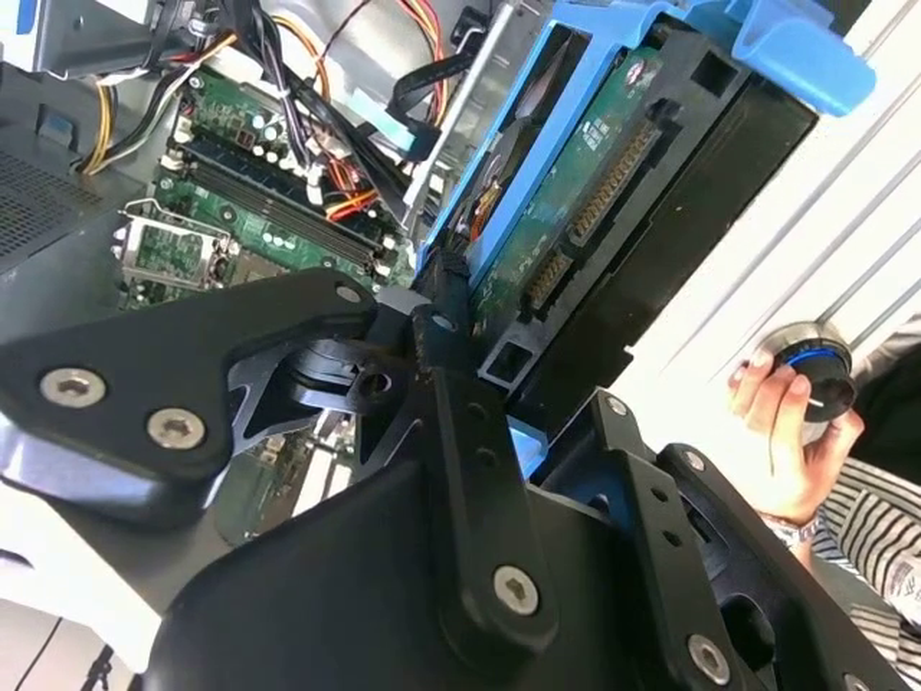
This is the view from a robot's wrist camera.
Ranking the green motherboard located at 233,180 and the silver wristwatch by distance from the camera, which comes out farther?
The silver wristwatch.
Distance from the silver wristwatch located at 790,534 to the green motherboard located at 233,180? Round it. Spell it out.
Fifty-two centimetres.
